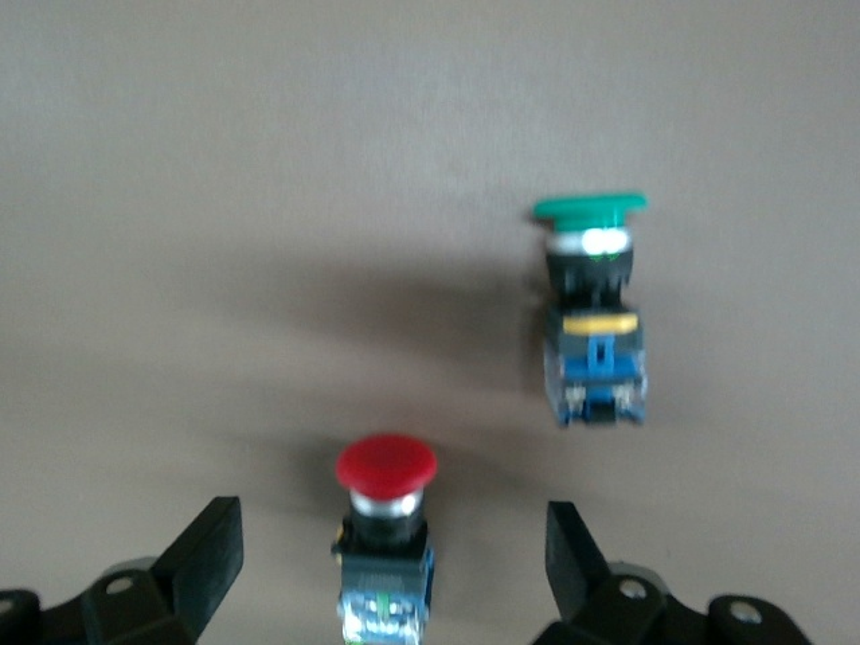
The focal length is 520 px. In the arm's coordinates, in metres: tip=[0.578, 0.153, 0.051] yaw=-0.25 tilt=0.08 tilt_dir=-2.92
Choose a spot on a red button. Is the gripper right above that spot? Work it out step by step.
Red button: at (387, 464)
Going straight down, the gripper lands at: (409, 474)
Offset right in the image ≈ -0.009 m
Offset up in the image ≈ 0.002 m
Image right, in the arm's axes = (cos(yaw), sin(yaw)) = (cos(-0.25), sin(-0.25)) = (0.969, -0.247)
Image up, in the arm's axes = (-sin(yaw), cos(yaw)) = (0.247, 0.969)
Move = offset right * image right + offset up * image up = -0.009 * (0.969, -0.247) + 0.002 * (0.247, 0.969) = (-0.008, 0.004) m
New position = tip + move = (0.578, 0.153) + (-0.008, 0.004) = (0.570, 0.157) m
Length of the move = sqrt((-0.008)^2 + 0.004^2) = 0.009 m
Lined up (within 0.02 m)? 0.009 < 0.02, so yes
